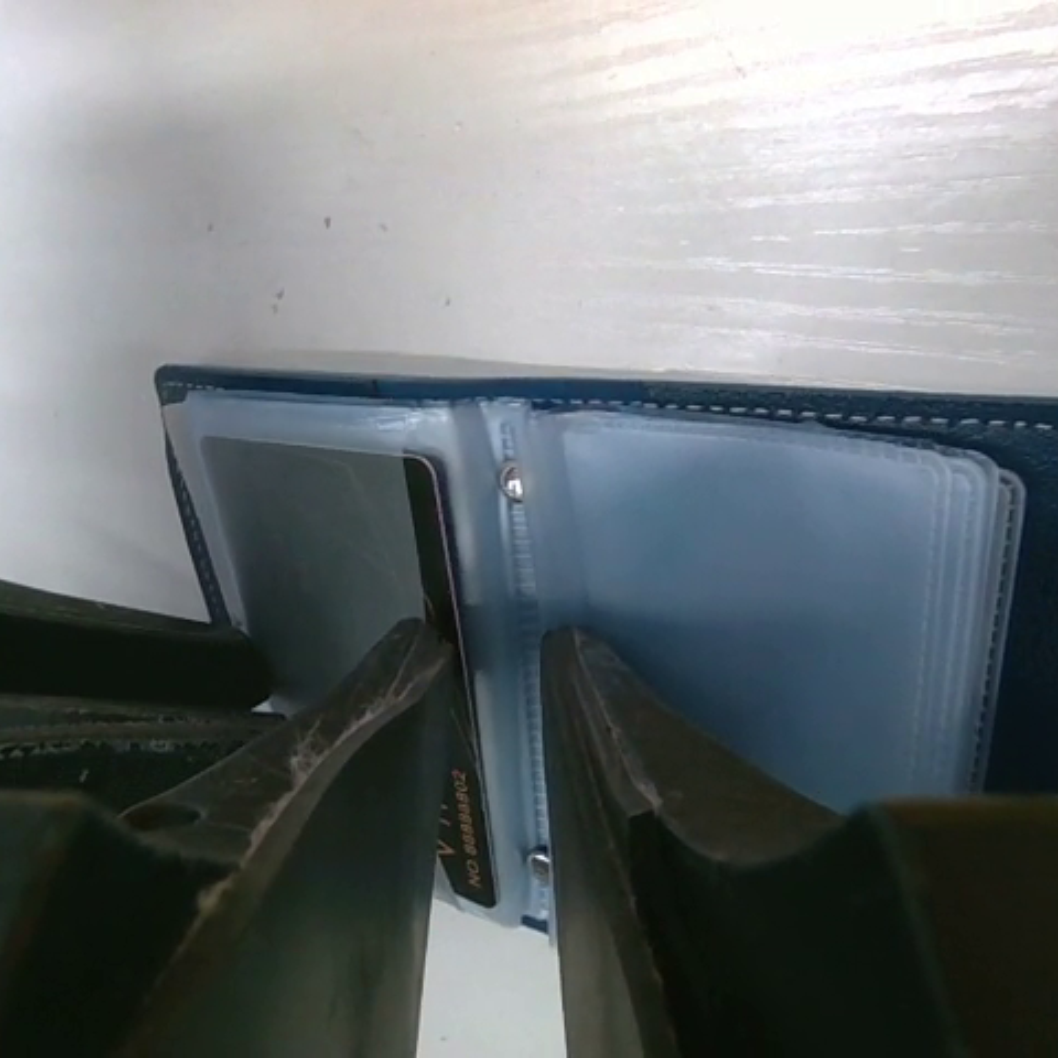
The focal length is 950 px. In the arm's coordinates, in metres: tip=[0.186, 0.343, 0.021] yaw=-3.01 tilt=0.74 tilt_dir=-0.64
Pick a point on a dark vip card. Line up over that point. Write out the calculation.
Dark vip card: pixel (461, 849)
Spot straight below the gripper: (506, 633)
Gap right in the image ≈ -0.008 m
Gap up in the image ≈ -0.046 m
Image right, in the arm's axes = (cos(yaw), sin(yaw)) = (cos(-3.01), sin(-3.01)) = (-0.991, -0.131)
Image up, in the arm's axes = (-sin(yaw), cos(yaw)) = (0.131, -0.991)
Move = gap right × image right + gap up × image up = -0.008 × (-0.991, -0.131) + (-0.046) × (0.131, -0.991) = (0.002, 0.047) m
Goal = tip + move = (0.186, 0.343) + (0.002, 0.047) = (0.188, 0.390) m
Distance to move = √(0.002² + 0.047²) = 0.047 m
Already lined up (within 0.02 m)? 0.047 ≥ 0.02, so no
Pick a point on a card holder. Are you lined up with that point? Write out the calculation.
Card holder: pixel (838, 556)
Spot straight below the gripper: (506, 633)
Gap right in the image ≈ 0.049 m
Gap up in the image ≈ 0.025 m
Image right, in the arm's axes = (cos(yaw), sin(yaw)) = (cos(-3.01), sin(-3.01)) = (-0.991, -0.131)
Image up, in the arm's axes = (-sin(yaw), cos(yaw)) = (0.131, -0.991)
Move = gap right × image right + gap up × image up = 0.049 × (-0.991, -0.131) + 0.025 × (0.131, -0.991) = (-0.045, -0.031) m
Goal = tip + move = (0.186, 0.343) + (-0.045, -0.031) = (0.141, 0.312) m
Distance to move = √((-0.045)² + (-0.031)²) = 0.055 m
Lined up (within 0.02 m)? 0.055 ≥ 0.02, so no
